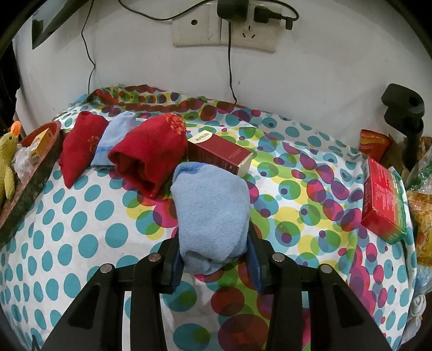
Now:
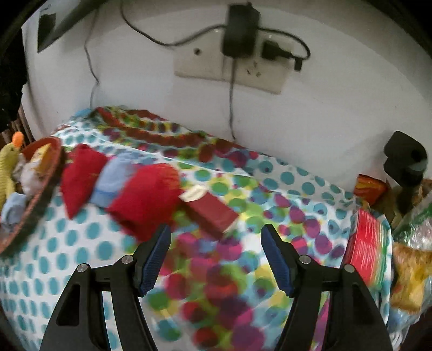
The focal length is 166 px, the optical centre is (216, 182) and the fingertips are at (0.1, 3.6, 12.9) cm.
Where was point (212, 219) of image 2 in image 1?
[224, 156]
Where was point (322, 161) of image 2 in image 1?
[322, 116]
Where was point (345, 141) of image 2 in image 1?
[342, 94]
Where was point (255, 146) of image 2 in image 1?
[256, 105]
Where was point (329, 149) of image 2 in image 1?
[328, 104]
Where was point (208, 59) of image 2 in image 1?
[204, 27]
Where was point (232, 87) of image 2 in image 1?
[229, 49]
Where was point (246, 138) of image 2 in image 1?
[247, 98]
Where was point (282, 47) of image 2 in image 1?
[272, 10]
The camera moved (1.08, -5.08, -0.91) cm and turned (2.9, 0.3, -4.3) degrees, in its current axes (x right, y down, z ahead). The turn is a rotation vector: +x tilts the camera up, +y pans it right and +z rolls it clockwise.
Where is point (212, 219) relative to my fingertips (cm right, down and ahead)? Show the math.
In image 1: (224, 156)
Lens distortion: small
With the camera's turn undone = (224, 156) rotated by (-2.9, -0.3, 4.3) degrees = (225, 165)
Parallax in y = 165 − 219 = -54 px
Pixels from centre = 165 − 182 = -17 px
Depth = (focal length × move down − pixels from centre × move ahead) / parallax = (166 × (-5.08) − (-17) × (-0.91)) / (-54) = (-843.28 − 15.47) / (-54) = -858.75 / (-54) = 15.9 cm
Right of the camera = (x − centre x) × depth / focal length = (212 − 216) × 15.9 / 166 = -0.4 cm
Down from the camera = (y − centre y) × depth / focal length = (219 − 182) × 15.9 / 166 = 3.5 cm
From the fingertips = (right, down, depth) − fingertips = (-0.4, 3.5, 15.9) − (0.1, 3.6, 12.9) = (-0.5, -0.1, 3.0) cm
Between the fingers? no
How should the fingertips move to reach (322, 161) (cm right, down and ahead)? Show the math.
In image 1: (322, 116)
Lens distortion: too large to triangulate
Depth ≈ 23.4 cm
Right of the camera ≈ 17.6 cm
Down from the camera ≈ -3.6 cm
From the fingertips = (right, down, depth) − fingertips = (17.6, -3.6, 23.4) − (0.1, 3.6, 12.9) = (17.5, -7.2, 10.5) cm
Between the fingers? no
